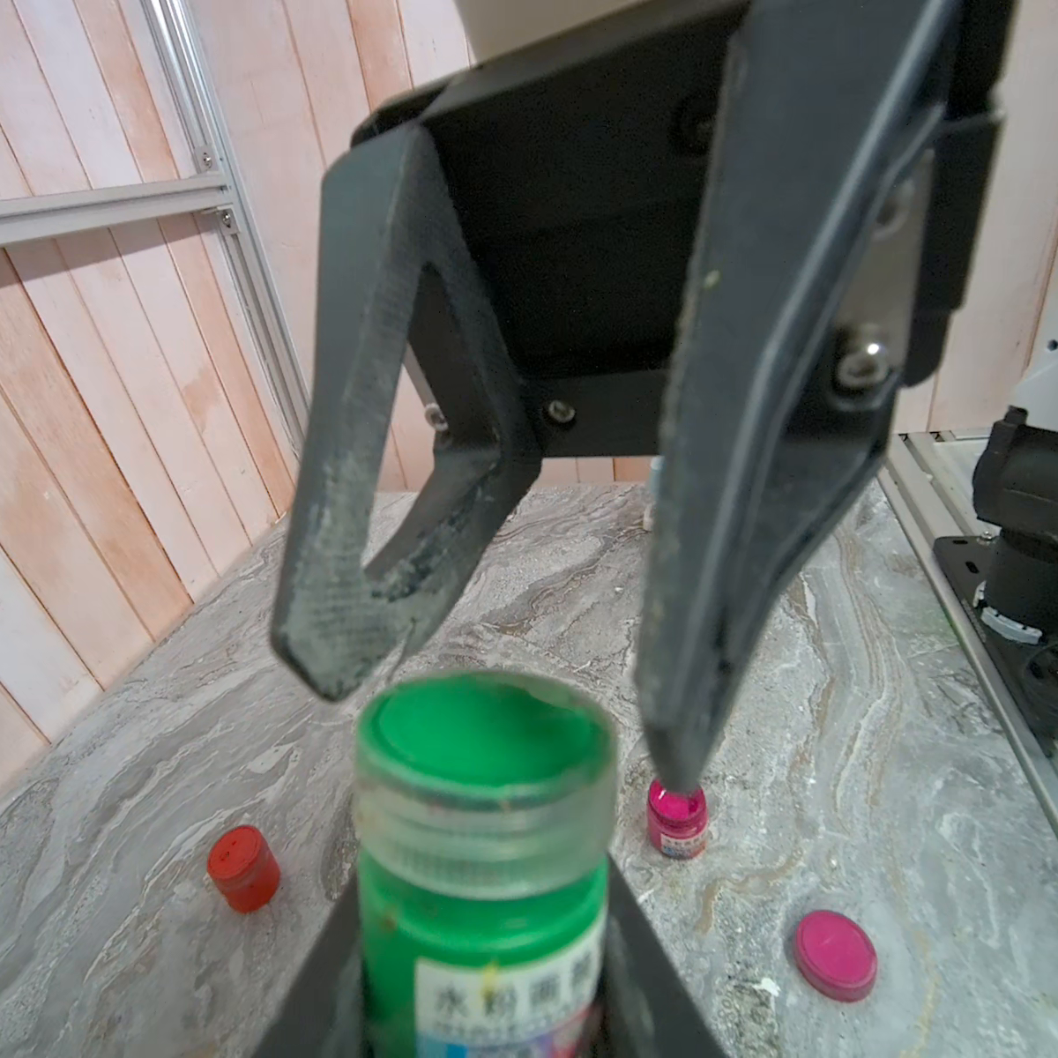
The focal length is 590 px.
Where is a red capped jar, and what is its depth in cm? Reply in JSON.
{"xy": [244, 867], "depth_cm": 33.9}
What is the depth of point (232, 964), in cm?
33.2
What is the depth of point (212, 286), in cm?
69.5
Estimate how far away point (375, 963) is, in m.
0.068
